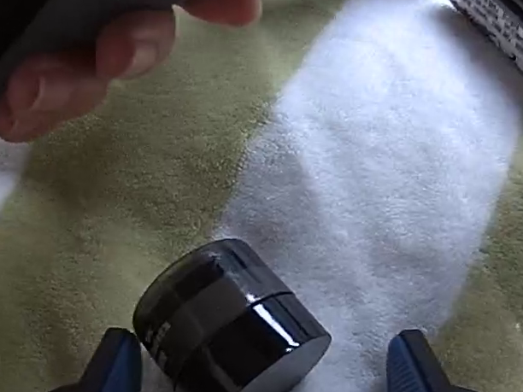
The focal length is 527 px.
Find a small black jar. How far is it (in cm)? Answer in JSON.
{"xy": [231, 334], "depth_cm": 10.3}
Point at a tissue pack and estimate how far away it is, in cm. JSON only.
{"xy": [504, 29], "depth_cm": 14.8}
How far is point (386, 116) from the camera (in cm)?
14.4
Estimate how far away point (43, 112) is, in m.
0.09
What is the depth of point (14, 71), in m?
0.08
